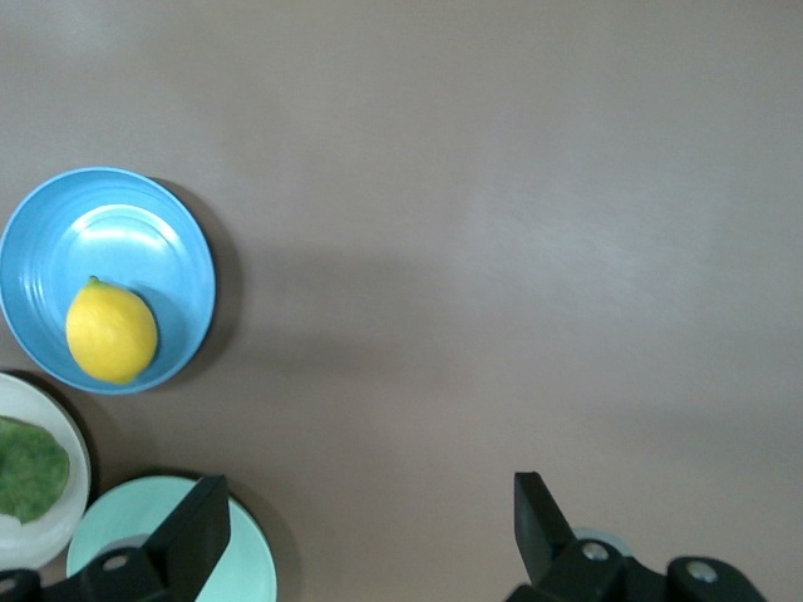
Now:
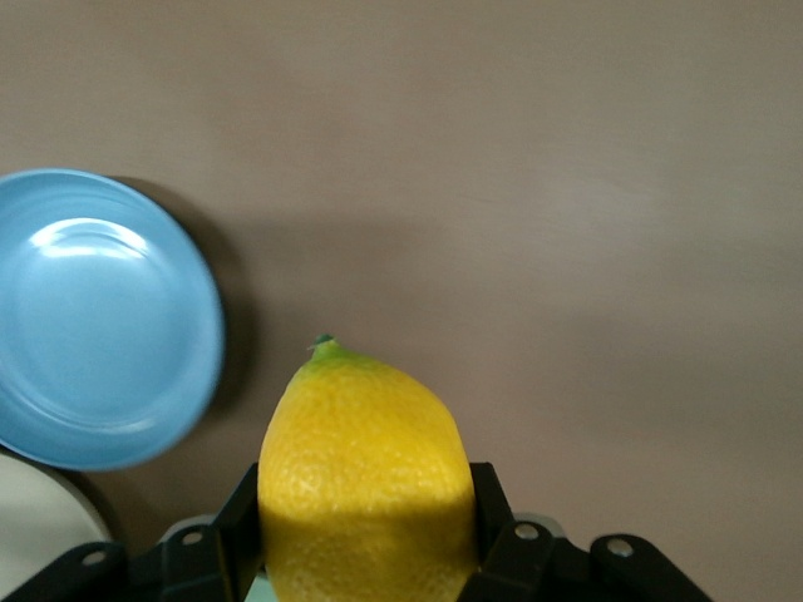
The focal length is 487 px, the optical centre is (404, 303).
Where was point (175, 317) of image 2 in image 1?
[183, 286]
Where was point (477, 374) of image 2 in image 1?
[405, 354]
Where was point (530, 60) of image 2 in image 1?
[463, 126]
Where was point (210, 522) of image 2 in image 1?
on the gripper
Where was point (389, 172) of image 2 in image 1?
[354, 195]
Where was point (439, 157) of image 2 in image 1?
[392, 188]
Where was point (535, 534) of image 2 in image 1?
on the gripper
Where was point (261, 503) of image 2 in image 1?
on the gripper
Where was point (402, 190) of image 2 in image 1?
[362, 209]
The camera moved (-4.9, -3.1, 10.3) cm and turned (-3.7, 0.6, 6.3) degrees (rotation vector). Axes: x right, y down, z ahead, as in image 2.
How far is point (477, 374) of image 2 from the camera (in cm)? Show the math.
Match in image 1: (405, 354)
Lens distortion: small
Corrected for the turn = (405, 354) rotated by (3.7, -0.6, -6.3) degrees = (404, 322)
Shift in x = 404 - 477 = -73 px
Pixels from centre = 404 - 404 = 0 px
Depth = (focal length × move right - pixels from centre × move ahead) / shift = (487 × (-4.9) - 0 × 10.3) / (-73) = (-2386.3 - 0) / (-73) = -2386.3 / (-73) = 32.7 cm
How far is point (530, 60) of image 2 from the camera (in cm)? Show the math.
Match in image 1: (463, 126)
Lens distortion: small
Corrected for the turn = (463, 126) rotated by (3.7, -0.6, -6.3) degrees = (437, 84)
Shift in x = 437 - 530 = -93 px
Pixels from centre = 437 - 404 = 33 px
Depth = (focal length × move right - pixels from centre × move ahead) / shift = (487 × (-4.9) - 33 × 10.3) / (-93) = (-2386.3 - 339.9) / (-93) = -2726.2 / (-93) = 29.3 cm
